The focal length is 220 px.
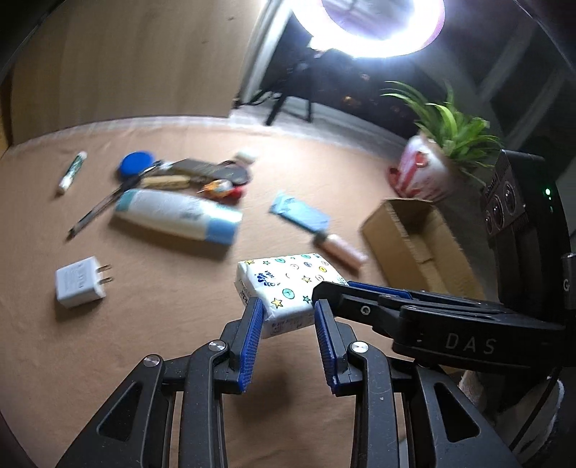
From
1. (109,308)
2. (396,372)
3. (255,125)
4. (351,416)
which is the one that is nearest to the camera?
(396,372)

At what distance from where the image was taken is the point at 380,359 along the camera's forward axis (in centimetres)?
6.8

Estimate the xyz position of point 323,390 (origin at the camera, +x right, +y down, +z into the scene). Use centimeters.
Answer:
(3.3, 13.9, 17.8)

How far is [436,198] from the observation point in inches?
15.55

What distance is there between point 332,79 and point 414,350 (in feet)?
2.173

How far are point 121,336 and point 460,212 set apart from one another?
0.951 meters

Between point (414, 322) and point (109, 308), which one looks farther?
point (109, 308)

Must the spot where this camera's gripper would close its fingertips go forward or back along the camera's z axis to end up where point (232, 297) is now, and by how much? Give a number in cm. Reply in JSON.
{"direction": "forward", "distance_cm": 6.9}

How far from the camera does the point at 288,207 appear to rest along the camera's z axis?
28.5 cm

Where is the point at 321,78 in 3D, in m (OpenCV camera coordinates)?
(0.090, -0.461, 0.480)

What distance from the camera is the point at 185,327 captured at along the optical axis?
0.168m

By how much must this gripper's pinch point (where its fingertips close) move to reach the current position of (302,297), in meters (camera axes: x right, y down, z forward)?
(0.009, -0.002, 0.005)

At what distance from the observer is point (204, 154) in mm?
291

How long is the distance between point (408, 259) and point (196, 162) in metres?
0.303

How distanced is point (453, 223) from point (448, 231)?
289 millimetres

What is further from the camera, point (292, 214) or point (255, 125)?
point (255, 125)

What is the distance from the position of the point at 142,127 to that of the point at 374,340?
472 millimetres

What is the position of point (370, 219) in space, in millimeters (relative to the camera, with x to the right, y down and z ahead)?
(116, -37, 299)

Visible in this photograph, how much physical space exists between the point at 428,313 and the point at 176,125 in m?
0.414

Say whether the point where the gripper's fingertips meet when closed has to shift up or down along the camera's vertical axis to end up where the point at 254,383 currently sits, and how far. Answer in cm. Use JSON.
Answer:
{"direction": "down", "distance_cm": 8.4}

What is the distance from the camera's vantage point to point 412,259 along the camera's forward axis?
241 millimetres

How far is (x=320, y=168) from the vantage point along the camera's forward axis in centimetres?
37.7

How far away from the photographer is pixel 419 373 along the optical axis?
0.196 ft

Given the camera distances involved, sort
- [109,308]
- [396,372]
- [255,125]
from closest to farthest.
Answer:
[396,372], [109,308], [255,125]

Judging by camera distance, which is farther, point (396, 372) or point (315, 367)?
point (315, 367)

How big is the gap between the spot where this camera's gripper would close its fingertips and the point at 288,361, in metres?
0.090

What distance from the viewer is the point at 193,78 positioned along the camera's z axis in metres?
0.285
